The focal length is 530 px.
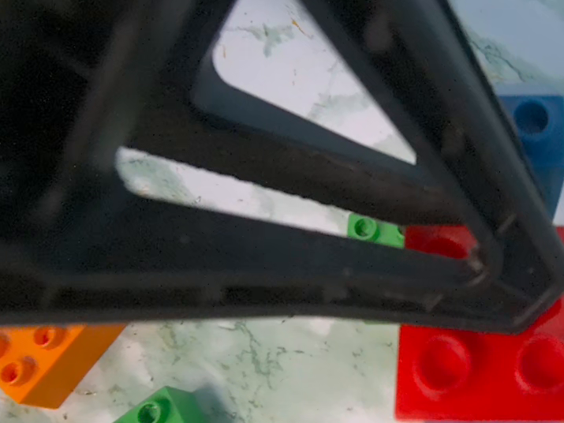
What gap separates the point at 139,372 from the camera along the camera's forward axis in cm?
24.8

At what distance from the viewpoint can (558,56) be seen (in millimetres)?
245

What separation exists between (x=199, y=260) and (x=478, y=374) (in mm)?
48

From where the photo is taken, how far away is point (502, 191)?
0.202 ft

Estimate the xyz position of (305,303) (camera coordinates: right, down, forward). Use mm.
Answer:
(3, 11, 71)

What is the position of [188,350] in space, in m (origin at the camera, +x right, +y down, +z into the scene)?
(-0.036, 0.055, 0.244)

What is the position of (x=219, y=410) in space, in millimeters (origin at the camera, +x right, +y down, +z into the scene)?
(-23, 75, 229)

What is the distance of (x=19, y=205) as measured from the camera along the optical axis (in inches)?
2.41

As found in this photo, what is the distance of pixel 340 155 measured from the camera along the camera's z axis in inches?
3.81

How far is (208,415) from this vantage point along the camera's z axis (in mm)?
230

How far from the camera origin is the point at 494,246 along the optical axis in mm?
66

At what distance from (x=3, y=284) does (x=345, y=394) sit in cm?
16.8

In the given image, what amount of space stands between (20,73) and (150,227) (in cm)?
2.0

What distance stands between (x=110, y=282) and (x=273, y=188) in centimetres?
4.2

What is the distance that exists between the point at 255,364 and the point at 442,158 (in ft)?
0.609

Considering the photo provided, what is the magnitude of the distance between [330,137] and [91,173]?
46 mm

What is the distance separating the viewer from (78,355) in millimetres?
247

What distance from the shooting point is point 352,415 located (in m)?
0.209
